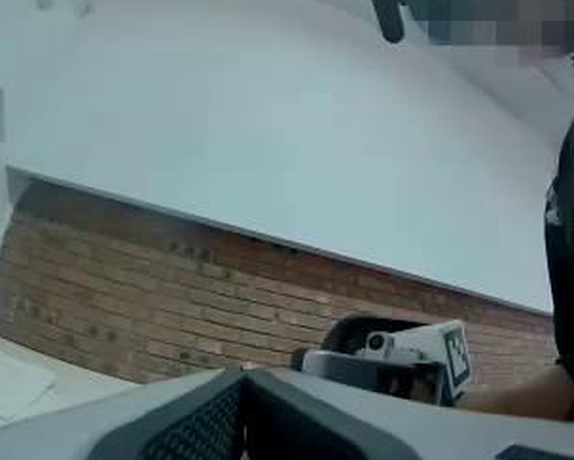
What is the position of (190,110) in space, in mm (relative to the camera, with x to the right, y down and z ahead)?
(-428, -550, 1189)

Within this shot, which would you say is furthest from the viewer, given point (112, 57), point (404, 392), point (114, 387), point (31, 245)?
point (112, 57)

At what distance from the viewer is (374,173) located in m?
1.463

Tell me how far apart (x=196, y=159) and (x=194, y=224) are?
278 millimetres

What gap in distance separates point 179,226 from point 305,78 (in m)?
1.102

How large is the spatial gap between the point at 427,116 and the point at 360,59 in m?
0.602

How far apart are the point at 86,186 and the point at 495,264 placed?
2214 millimetres

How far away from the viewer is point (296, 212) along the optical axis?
1213mm

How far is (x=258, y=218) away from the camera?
3.742 ft

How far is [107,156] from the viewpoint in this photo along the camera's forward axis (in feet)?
3.228

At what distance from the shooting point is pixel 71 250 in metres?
0.948

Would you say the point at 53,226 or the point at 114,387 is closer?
the point at 114,387

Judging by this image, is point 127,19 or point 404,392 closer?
point 404,392

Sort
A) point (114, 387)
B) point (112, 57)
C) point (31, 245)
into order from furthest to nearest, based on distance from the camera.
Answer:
point (112, 57), point (31, 245), point (114, 387)

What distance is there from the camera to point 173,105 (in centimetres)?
116.7

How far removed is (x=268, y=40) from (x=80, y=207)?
4.668 ft

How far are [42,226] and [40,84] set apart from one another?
687mm

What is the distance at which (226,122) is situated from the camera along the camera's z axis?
4.059ft

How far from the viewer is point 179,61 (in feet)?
4.141

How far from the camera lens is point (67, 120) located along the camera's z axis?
3.144ft

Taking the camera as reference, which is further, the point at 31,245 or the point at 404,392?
the point at 31,245

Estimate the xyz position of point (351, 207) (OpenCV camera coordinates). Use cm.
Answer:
(30.0, -10.5, 133.1)

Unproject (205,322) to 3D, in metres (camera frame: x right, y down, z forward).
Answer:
(-0.315, 0.371, 1.061)
